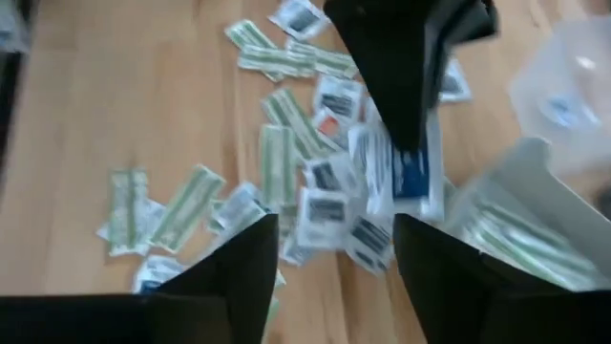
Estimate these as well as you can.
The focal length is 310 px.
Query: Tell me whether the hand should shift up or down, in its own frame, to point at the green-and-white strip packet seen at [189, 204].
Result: You'd move down.
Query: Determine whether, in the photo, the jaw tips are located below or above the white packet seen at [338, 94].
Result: In the photo, the jaw tips are below the white packet seen at [338, 94].
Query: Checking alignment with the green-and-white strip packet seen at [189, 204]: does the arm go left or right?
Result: That's left.
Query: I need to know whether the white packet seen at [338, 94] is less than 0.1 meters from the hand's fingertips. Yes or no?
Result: No.
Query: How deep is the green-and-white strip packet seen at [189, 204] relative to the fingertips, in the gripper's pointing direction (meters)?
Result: 0.175 meters forward.
